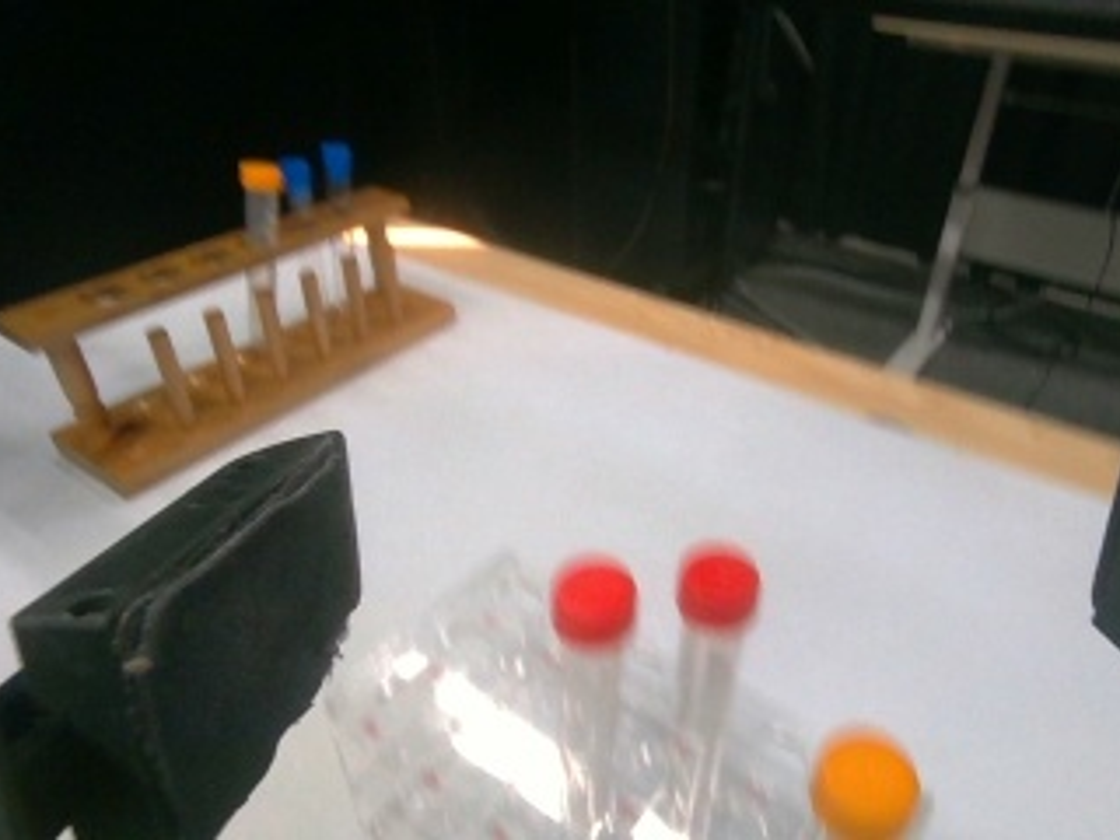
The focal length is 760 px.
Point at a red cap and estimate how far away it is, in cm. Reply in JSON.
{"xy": [715, 575], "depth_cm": 19.1}
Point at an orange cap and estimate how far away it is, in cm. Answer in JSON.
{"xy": [866, 782], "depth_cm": 15.3}
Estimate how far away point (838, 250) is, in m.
2.303
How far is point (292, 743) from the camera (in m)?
0.283
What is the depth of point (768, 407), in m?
0.481
